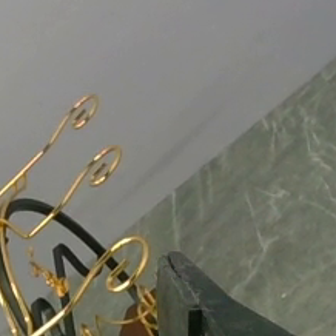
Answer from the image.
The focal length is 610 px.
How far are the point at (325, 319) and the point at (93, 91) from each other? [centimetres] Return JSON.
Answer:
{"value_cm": 38.8}
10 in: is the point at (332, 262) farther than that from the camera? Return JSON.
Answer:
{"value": true}
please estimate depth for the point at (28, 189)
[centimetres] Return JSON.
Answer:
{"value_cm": 82.5}
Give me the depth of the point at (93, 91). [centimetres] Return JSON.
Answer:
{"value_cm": 77.5}
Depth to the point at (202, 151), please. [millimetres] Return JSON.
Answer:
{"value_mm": 871}
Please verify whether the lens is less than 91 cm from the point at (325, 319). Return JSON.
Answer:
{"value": true}
